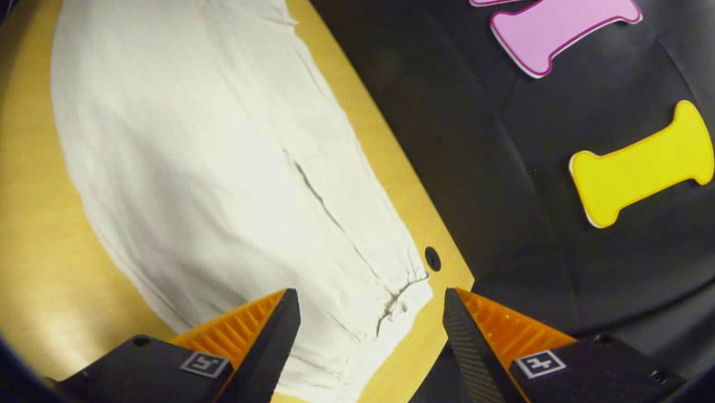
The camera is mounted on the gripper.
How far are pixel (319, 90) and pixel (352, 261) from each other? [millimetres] My estimate is 323 mm.
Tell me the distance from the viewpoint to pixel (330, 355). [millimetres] 258 mm.
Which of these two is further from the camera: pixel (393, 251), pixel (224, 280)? That's pixel (393, 251).
